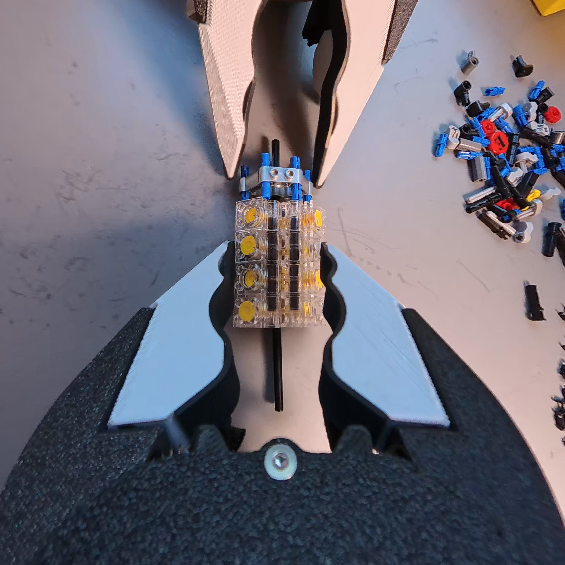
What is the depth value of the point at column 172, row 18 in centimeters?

17.2 centimetres

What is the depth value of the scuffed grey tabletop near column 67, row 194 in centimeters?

15.0 centimetres

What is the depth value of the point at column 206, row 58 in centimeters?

12.2 centimetres

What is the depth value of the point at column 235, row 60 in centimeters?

12.2 centimetres

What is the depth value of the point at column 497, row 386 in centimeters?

18.4 centimetres

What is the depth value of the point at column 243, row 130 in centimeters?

13.9 centimetres

